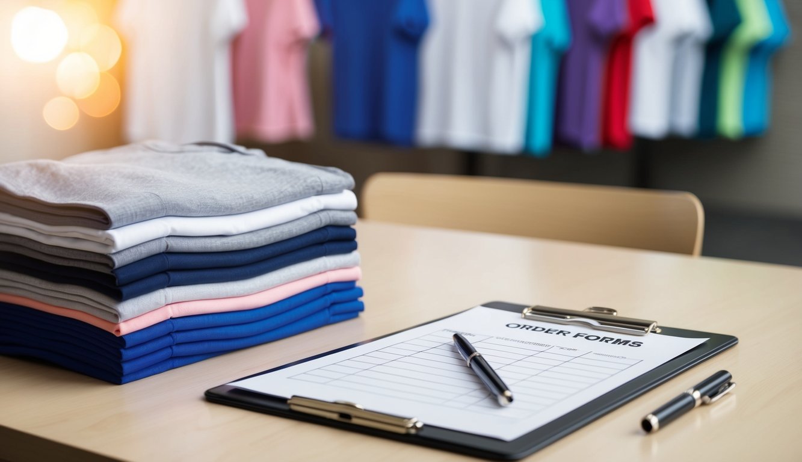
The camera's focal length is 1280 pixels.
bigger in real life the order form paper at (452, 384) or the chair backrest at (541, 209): the chair backrest
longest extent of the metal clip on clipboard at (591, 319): 0.11 meters
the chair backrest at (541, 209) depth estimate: 1.67 meters
